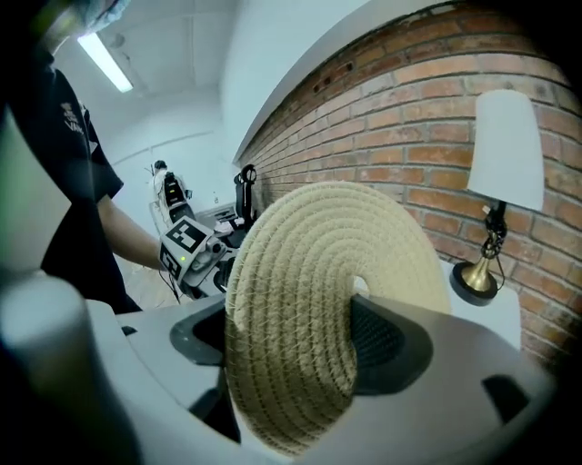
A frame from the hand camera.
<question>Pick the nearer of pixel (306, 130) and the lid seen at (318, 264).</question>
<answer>The lid seen at (318, 264).</answer>
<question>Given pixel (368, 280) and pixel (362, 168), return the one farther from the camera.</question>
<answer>Pixel (362, 168).</answer>
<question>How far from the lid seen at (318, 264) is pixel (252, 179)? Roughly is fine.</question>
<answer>143 cm.</answer>
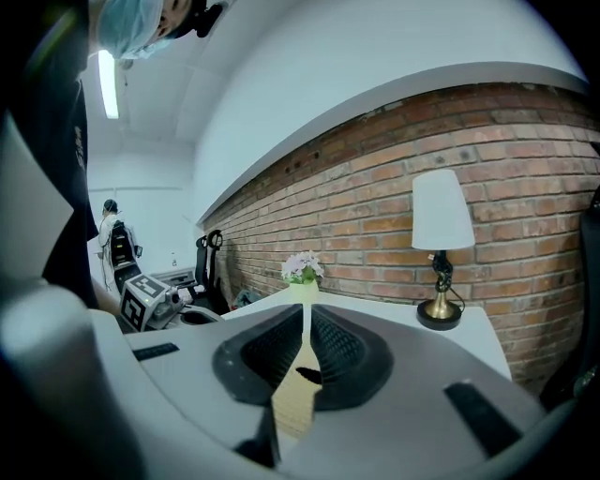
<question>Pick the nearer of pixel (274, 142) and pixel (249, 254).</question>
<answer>Pixel (274, 142).</answer>
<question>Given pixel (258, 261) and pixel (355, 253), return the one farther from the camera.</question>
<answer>Pixel (258, 261).</answer>
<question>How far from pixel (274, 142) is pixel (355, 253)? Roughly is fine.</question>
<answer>60 cm.</answer>
